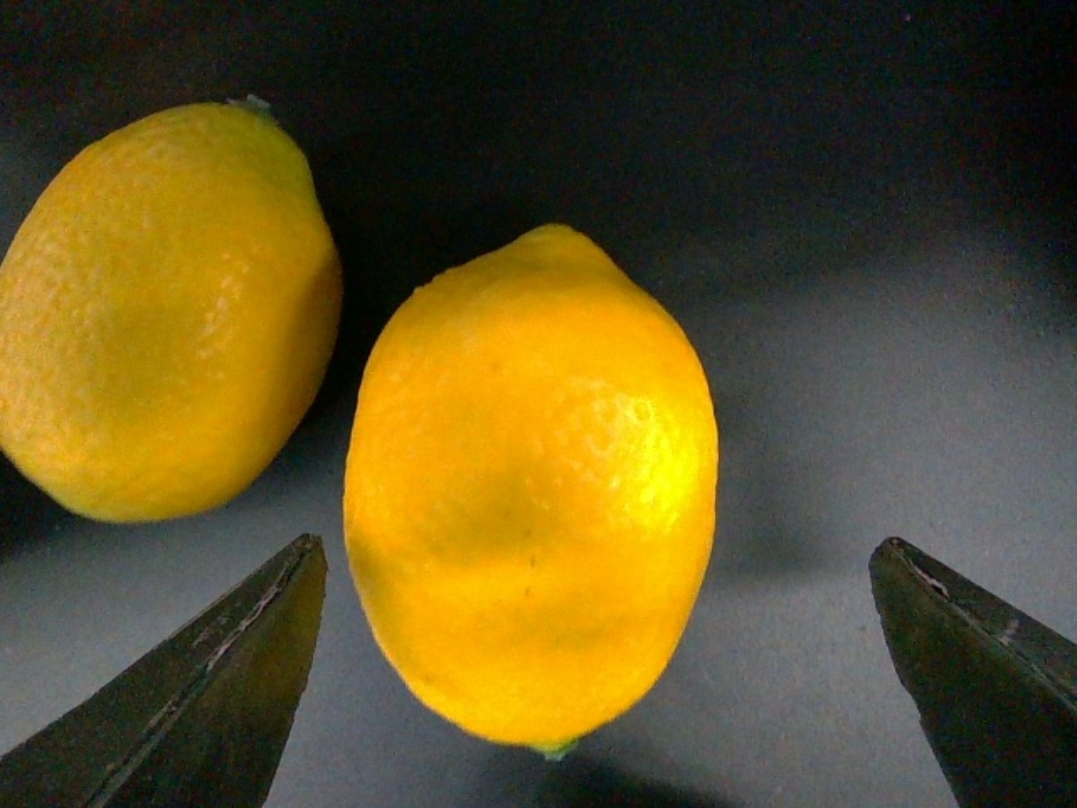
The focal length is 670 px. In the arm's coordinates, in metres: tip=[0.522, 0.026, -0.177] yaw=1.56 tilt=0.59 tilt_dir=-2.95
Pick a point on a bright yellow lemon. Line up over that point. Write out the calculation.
Bright yellow lemon: at (530, 489)
Going straight down, the gripper lands at: (591, 562)
Gap right in the picture: about -0.008 m
Gap up in the picture: about 0.011 m
Picture right, in the arm's axes = (cos(yaw), sin(yaw)) = (cos(1.56), sin(1.56)) = (0.011, 1.000)
Picture up, in the arm's axes = (-sin(yaw), cos(yaw)) = (-1.000, 0.011)
Move = gap right * picture right + gap up * picture up = -0.008 * (0.011, 1.000) + 0.011 * (-1.000, 0.011) = (-0.011, -0.008) m
New position = tip + move = (0.522, 0.026) + (-0.011, -0.008) = (0.511, 0.018) m
Length of the move = sqrt((-0.011)^2 + (-0.008)^2) = 0.014 m
Lined up already (within 0.02 m)? 0.014 < 0.02, so yes
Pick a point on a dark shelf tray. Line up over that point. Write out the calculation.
Dark shelf tray: at (877, 337)
Going straight down, the gripper lands at: (591, 562)
Gap right in the picture: about 0.058 m
Gap up in the picture: about 0.042 m
Picture right, in the arm's axes = (cos(yaw), sin(yaw)) = (cos(1.56), sin(1.56)) = (0.011, 1.000)
Picture up, in the arm's axes = (-sin(yaw), cos(yaw)) = (-1.000, 0.011)
Move = gap right * picture right + gap up * picture up = 0.058 * (0.011, 1.000) + 0.042 * (-1.000, 0.011) = (-0.041, 0.058) m
New position = tip + move = (0.522, 0.026) + (-0.041, 0.058) = (0.481, 0.084) m
Length of the move = sqrt((-0.041)^2 + 0.058^2) = 0.071 m
Lined up already (within 0.02 m)? 0.071 >= 0.02, so no
